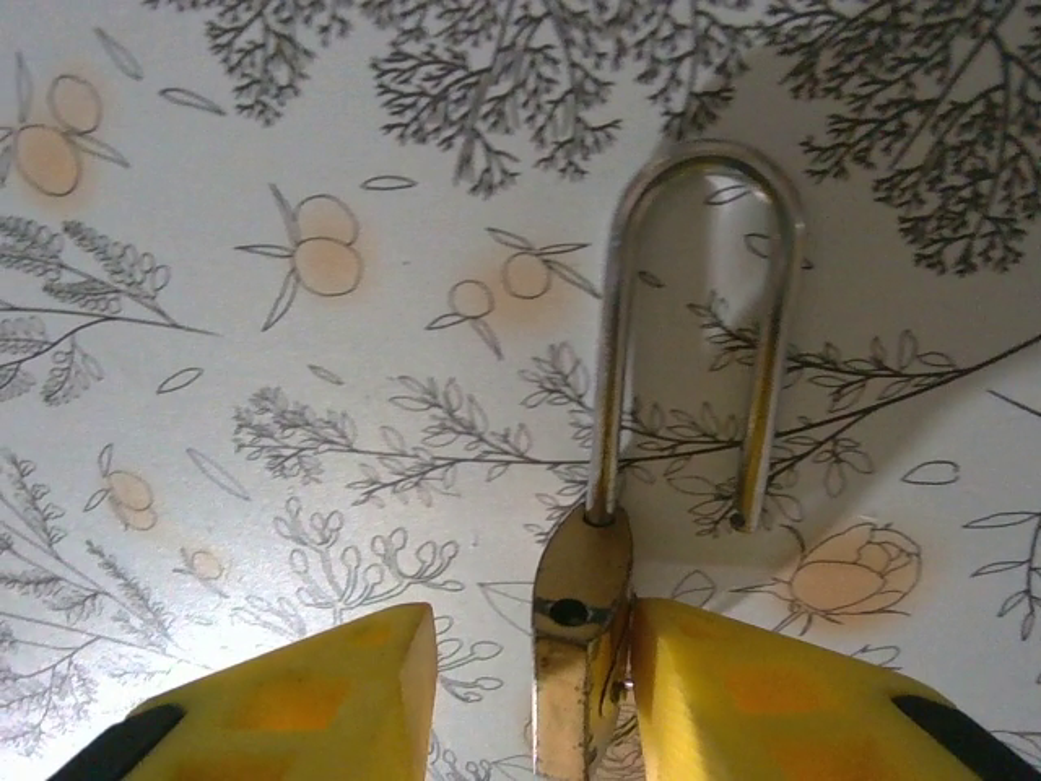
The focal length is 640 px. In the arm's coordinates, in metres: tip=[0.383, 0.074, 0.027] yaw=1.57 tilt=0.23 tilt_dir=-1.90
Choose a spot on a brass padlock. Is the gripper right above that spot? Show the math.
Brass padlock: pixel (581, 651)
Spot straight below the gripper: (533, 632)
Error right in the image ≈ 0.008 m
Error up in the image ≈ 0.005 m, ignoring height (the point only appears below the landing spot because of the viewpoint)
Image right, in the arm's axes = (cos(yaw), sin(yaw)) = (cos(1.57), sin(1.57)) = (0.001, 1.000)
Image up, in the arm's axes = (-sin(yaw), cos(yaw)) = (-1.000, 0.001)
Move = error right × image right + error up × image up = 0.008 × (0.001, 1.000) + 0.005 × (-1.000, 0.001) = (-0.005, 0.008) m
Target = tip + move = (0.383, 0.074) + (-0.005, 0.008) = (0.378, 0.082) m
Length of the move = √((-0.005)² + 0.008²) = 0.009 m
Lined up (within 0.02 m)? 0.009 < 0.02, so yes
